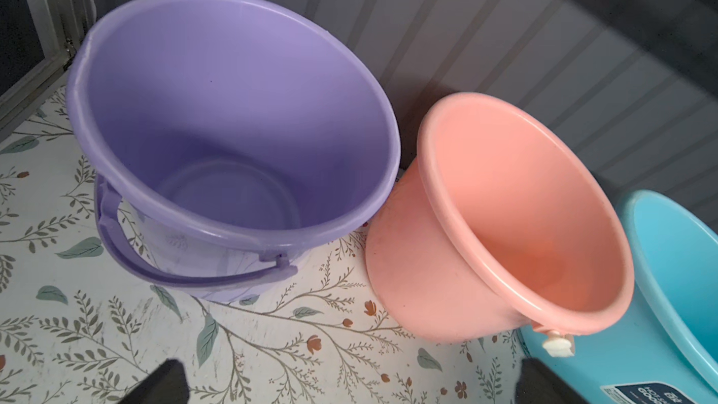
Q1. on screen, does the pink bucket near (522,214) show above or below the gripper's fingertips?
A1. Above.

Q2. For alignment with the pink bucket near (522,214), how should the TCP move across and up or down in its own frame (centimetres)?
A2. Right by 20 centimetres, then down by 12 centimetres.

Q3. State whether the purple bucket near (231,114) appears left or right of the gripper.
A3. Left.

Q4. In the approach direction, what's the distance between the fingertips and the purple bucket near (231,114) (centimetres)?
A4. 27 centimetres.

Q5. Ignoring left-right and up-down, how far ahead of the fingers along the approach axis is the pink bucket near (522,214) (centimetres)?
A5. 27 centimetres.

